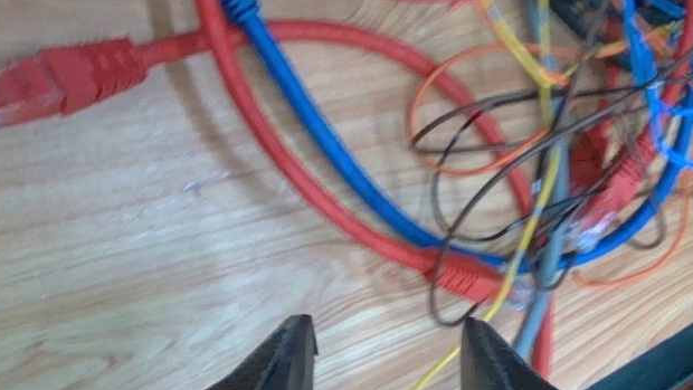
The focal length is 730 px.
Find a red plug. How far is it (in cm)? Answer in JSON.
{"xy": [54, 82], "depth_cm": 15.9}
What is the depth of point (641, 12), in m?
0.28
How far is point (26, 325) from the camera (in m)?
0.17
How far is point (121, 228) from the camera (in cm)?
18.1
